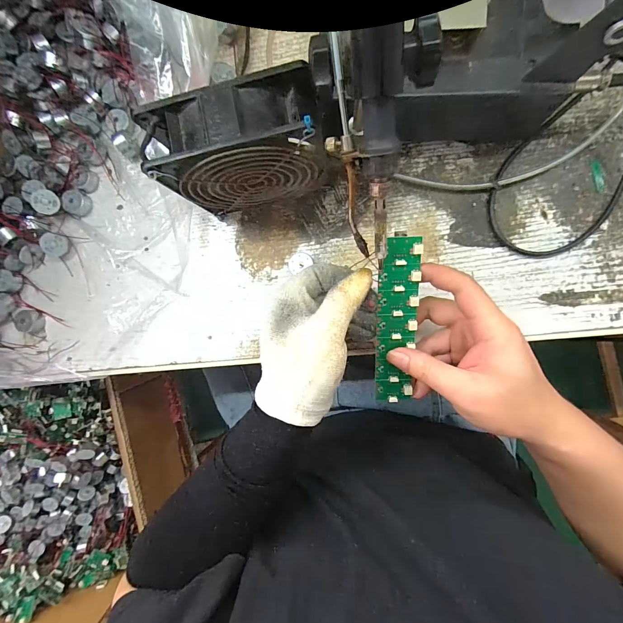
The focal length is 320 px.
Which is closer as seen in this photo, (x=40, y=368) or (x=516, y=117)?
(x=516, y=117)

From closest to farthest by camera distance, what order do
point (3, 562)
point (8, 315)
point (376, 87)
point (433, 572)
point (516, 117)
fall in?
point (376, 87) < point (433, 572) < point (516, 117) < point (8, 315) < point (3, 562)

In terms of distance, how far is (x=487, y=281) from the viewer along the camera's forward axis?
29.9 cm

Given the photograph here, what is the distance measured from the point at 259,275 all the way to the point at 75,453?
1.374 ft

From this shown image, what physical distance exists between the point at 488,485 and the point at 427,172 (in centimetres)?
29.4

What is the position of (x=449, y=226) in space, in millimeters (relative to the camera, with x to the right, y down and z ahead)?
(128, -79, 302)

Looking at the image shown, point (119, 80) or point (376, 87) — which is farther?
point (119, 80)

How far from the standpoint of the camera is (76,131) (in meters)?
0.325

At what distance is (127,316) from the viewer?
1.106 feet

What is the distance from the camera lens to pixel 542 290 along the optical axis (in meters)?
0.292

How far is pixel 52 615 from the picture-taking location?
1.542 feet

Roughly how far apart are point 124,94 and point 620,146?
1.504ft

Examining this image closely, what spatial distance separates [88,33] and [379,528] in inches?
19.73

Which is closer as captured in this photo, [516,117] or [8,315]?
[516,117]

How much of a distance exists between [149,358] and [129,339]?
0.029 meters

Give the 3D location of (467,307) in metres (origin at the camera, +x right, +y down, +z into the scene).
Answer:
(0.110, -0.003, 0.228)

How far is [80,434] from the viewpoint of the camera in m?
0.496

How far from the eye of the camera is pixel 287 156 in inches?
8.83

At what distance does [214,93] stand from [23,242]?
276 millimetres

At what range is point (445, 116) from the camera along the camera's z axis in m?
0.294

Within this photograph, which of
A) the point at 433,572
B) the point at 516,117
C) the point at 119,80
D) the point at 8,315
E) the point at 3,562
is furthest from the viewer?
the point at 3,562

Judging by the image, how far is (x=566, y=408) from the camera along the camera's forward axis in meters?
0.235

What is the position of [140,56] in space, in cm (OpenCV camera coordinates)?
(-14.2, -21.2, 27.0)
